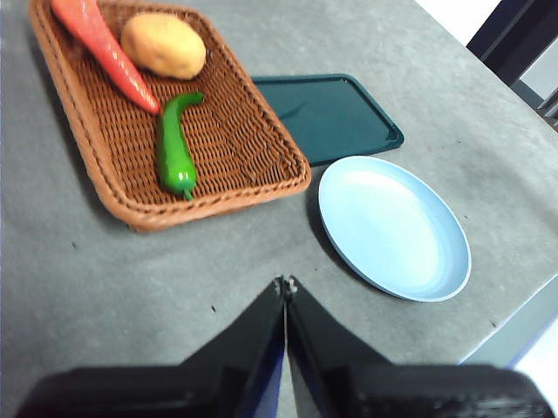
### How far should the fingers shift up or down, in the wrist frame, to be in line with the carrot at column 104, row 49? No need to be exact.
Up: 3 in.

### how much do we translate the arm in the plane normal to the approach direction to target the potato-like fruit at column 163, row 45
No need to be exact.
Left: 5 in, then up: 3 in.

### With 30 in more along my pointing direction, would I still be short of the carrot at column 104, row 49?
No.

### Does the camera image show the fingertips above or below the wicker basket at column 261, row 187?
Below.

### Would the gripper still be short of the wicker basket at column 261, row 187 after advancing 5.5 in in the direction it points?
Yes.

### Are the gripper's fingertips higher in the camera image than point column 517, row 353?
Yes.

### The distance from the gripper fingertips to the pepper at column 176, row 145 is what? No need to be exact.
11 in.

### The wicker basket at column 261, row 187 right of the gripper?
No.

